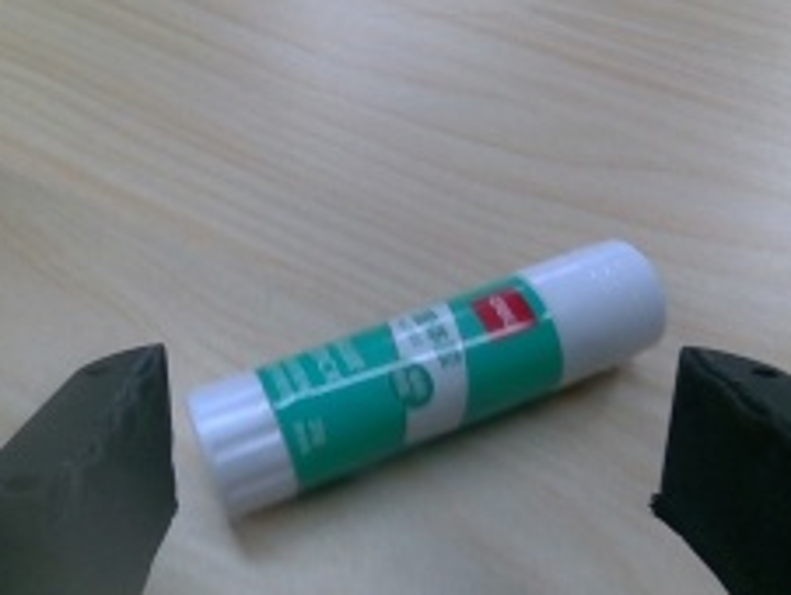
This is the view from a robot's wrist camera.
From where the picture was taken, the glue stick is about 0.144 m away.
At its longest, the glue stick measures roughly 0.096 m.
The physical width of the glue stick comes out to 0.024 m.
